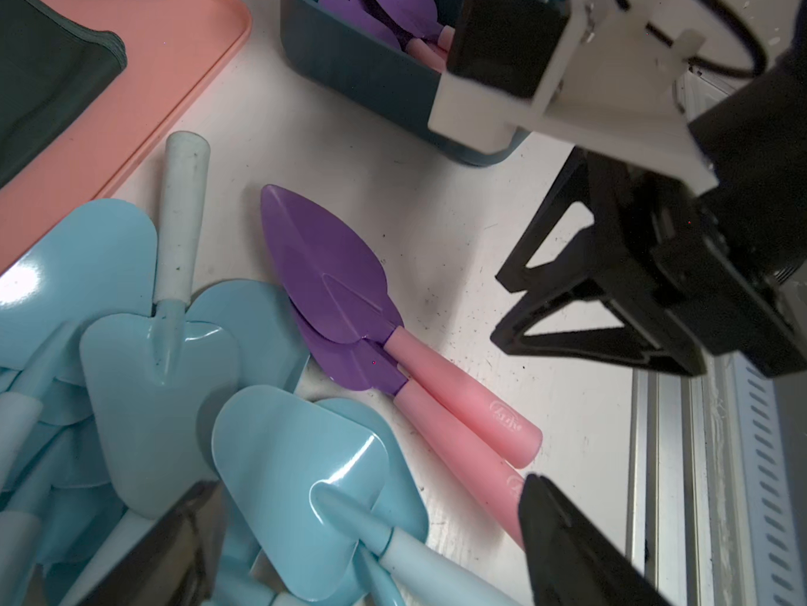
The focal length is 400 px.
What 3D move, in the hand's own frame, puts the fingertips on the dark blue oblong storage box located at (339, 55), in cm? Left by 2.5 cm, then up by 8.7 cm, then forward by 27.3 cm.
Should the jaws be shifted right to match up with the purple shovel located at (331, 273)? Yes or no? No.
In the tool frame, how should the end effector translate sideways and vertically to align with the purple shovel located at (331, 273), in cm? Left by 2.5 cm, then down by 2.2 cm.
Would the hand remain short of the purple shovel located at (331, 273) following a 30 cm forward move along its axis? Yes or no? No.
